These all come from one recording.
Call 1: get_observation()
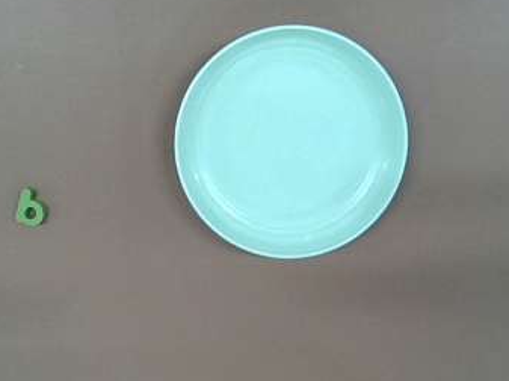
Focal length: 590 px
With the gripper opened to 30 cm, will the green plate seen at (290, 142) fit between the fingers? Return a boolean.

True

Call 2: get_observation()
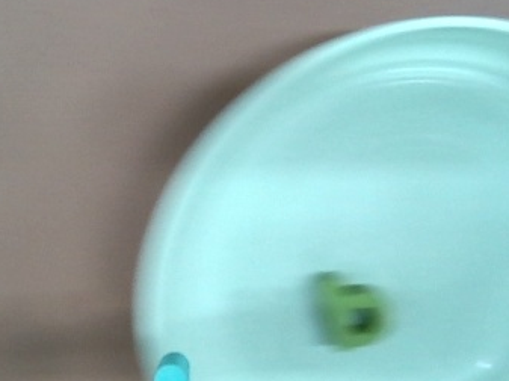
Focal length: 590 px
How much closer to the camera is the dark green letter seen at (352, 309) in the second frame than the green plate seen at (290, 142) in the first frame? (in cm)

29.2

